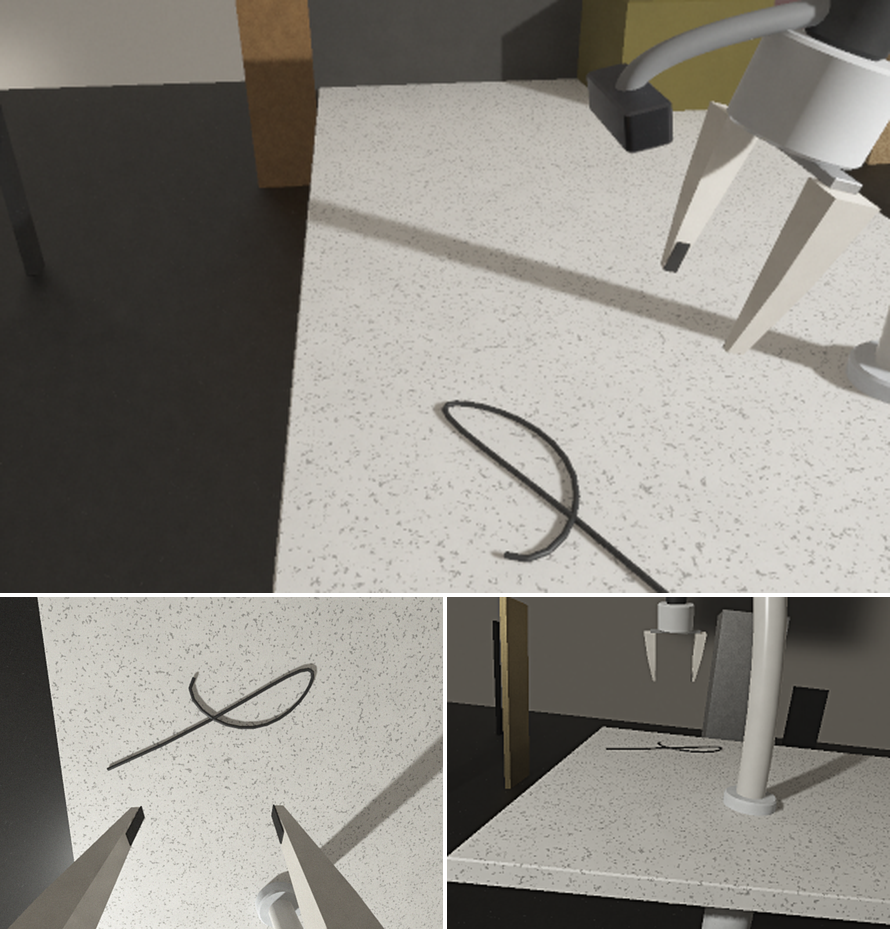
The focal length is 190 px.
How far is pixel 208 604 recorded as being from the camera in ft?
0.857

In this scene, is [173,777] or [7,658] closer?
[173,777]

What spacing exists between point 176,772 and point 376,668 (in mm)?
367

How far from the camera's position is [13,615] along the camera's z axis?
785mm

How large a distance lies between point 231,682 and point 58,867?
4.533 ft

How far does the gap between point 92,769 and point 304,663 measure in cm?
36.9

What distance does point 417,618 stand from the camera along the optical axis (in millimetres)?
292

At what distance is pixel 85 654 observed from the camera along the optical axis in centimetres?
26.0

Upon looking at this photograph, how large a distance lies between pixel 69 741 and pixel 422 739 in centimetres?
59.3

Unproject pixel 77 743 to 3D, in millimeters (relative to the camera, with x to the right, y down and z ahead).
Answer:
(-218, -30, 284)

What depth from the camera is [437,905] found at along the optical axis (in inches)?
16.97

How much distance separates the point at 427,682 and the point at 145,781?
50.0 centimetres

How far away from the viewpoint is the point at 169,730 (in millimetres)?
293

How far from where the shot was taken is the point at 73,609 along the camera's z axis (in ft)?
0.813

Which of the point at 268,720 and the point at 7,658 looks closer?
the point at 268,720

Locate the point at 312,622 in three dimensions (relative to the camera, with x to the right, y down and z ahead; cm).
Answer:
(13.6, -21.1, 27.9)

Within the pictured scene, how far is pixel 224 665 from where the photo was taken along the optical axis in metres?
0.280

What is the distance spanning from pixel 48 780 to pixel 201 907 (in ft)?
3.357

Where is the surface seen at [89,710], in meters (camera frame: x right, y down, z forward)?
(-0.194, -0.078, 0.276)

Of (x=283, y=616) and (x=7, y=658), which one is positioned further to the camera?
(x=7, y=658)

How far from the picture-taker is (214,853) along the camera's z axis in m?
0.346
